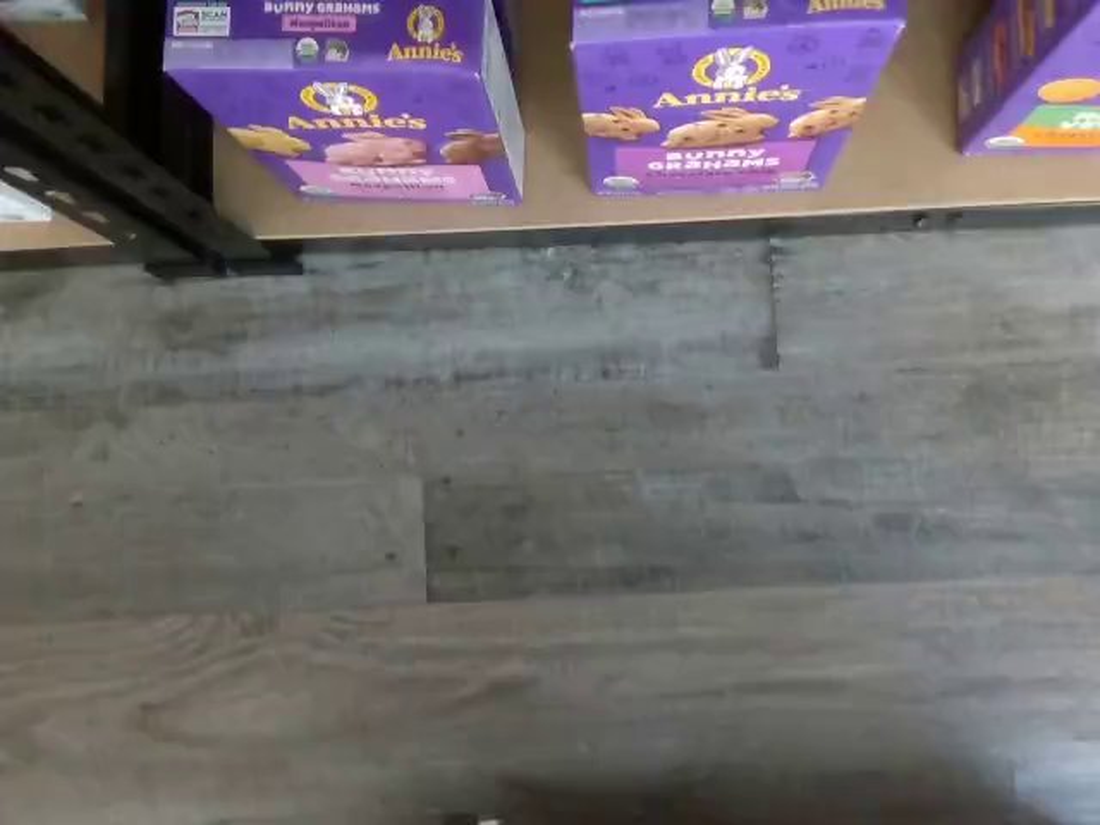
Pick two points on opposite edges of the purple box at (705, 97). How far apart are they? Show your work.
Real size ~ 13.6 cm
Opposite edges: (580, 97), (867, 97)
Size in the image = 867 - 580 = 287 px
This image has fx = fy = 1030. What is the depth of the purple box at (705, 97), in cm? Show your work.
Depth = focal length * real size / size in the image = 1030 * 13.6 / 287 = 48.8 cm
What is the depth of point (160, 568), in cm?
69.9
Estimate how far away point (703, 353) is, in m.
0.69
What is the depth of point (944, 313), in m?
0.68
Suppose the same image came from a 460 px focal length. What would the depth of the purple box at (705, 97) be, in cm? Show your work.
Depth = focal length * real size / size in the image = 460 * 13.6 / 287 = 21.8 cm
